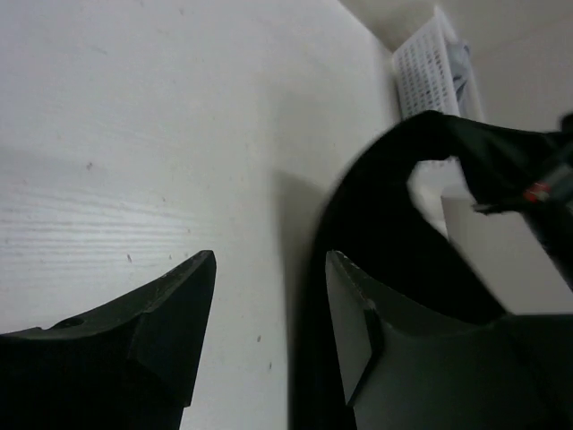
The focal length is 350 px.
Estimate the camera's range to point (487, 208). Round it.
Approximately 31 cm
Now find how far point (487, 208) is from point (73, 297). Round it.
Approximately 33 cm
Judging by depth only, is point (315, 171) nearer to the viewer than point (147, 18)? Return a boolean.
False
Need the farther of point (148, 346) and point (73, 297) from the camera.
Point (73, 297)
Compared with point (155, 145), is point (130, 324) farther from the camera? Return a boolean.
False
